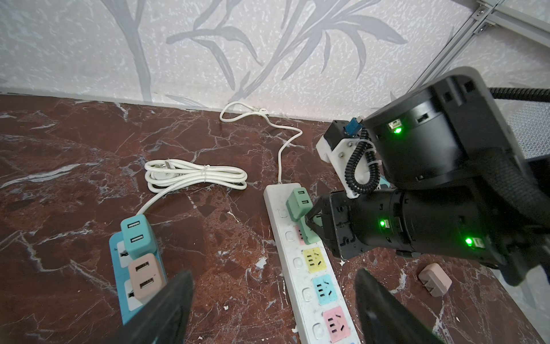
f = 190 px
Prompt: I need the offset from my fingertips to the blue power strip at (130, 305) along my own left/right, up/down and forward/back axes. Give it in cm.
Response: 16.7 cm left, 14.6 cm down, 7.8 cm forward.

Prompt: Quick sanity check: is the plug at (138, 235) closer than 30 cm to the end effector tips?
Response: Yes.

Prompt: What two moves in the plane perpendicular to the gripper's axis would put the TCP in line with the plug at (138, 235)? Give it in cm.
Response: 16.0 cm left, 8.0 cm down.

